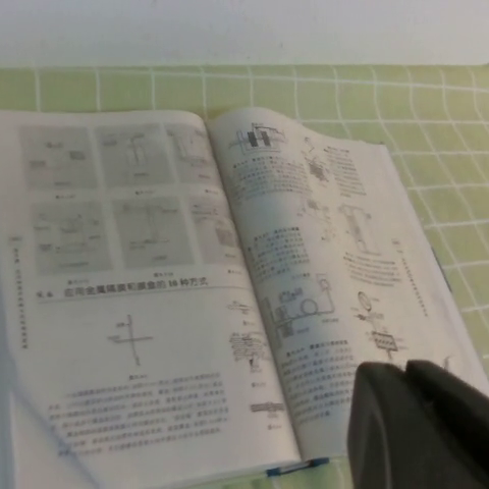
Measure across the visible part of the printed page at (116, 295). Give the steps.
Real span ~ 16.7 cm
Edges: (6, 305), (250, 284)
Span in the image = sqrt((250 - 6)**2 + (305 - 284)**2) = 245 px
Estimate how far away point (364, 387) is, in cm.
10.6
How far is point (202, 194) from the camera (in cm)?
46.5
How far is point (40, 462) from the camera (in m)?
0.328
